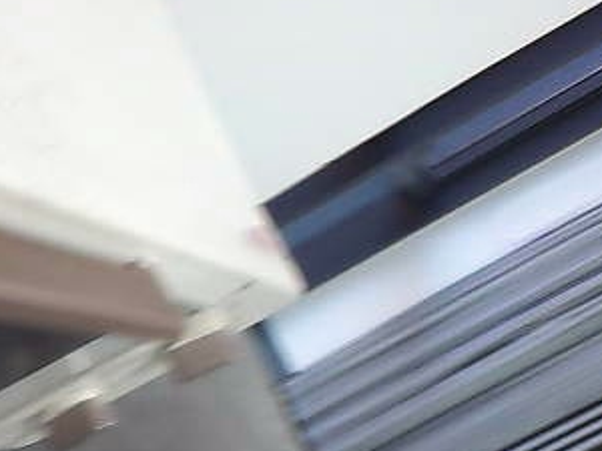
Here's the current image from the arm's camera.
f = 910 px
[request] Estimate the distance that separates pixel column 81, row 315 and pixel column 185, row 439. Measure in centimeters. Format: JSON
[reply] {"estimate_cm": 52.0}
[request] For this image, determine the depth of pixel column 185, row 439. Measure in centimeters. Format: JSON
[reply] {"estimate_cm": 75.7}
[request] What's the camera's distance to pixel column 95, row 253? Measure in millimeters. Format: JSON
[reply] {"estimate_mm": 289}
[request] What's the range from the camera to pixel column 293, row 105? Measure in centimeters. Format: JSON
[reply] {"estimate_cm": 131.6}
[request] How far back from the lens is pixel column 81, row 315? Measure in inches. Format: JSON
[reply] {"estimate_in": 10.3}
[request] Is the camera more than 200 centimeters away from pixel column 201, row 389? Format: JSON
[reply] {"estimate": false}
